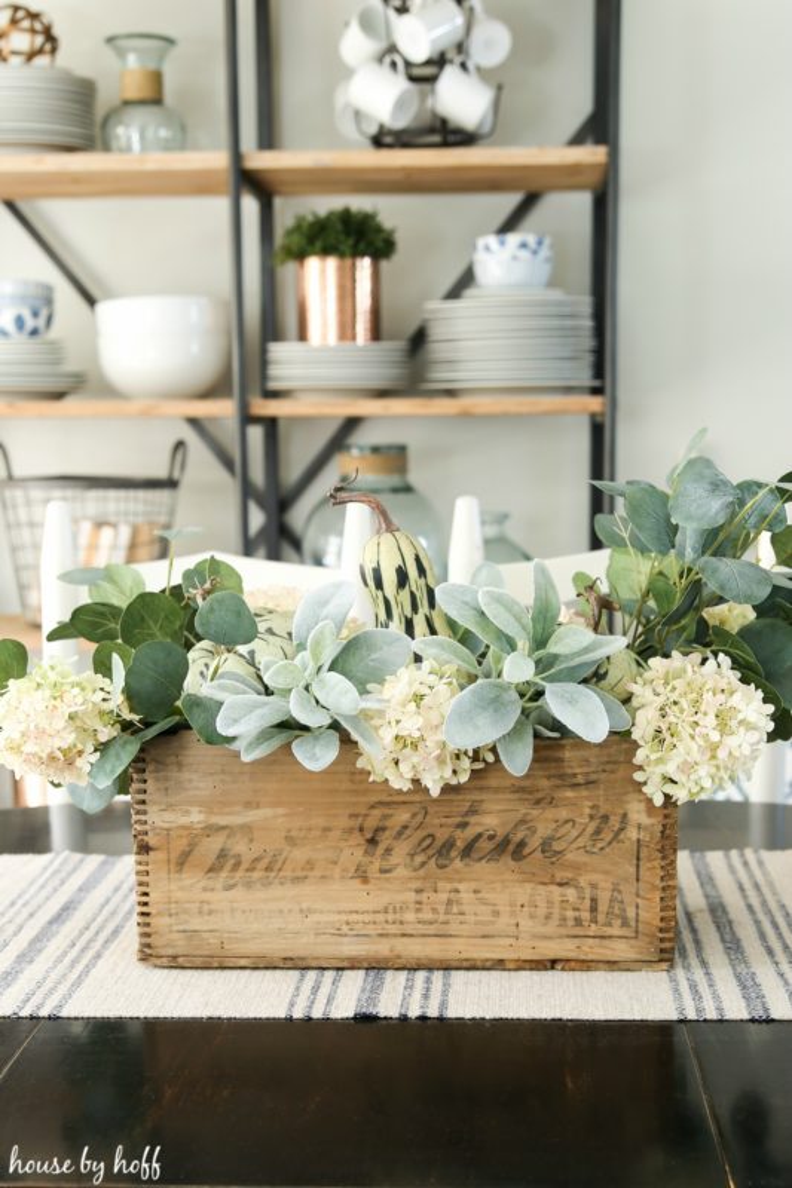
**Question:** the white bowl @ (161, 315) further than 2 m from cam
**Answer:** Yep.

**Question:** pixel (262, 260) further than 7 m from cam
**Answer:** Nope.

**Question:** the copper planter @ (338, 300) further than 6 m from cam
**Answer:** Nope.

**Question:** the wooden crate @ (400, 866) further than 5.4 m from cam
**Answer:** Nope.

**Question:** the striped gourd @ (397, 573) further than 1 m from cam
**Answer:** Yep.

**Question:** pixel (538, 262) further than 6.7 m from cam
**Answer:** Nope.

